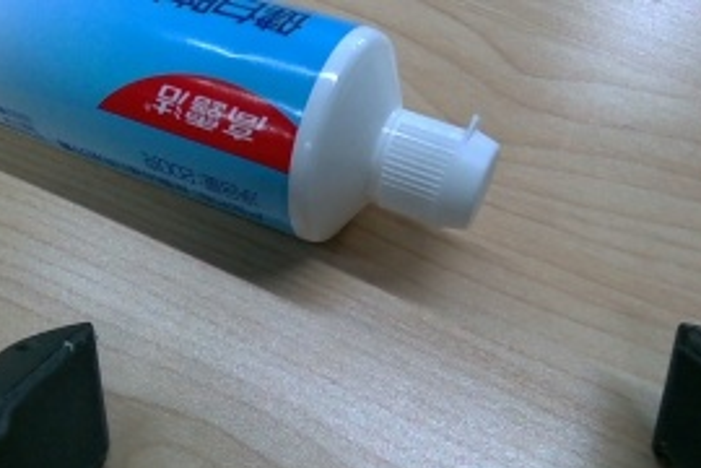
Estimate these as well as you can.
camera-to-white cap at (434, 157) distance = 9.1cm
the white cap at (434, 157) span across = 1.8cm
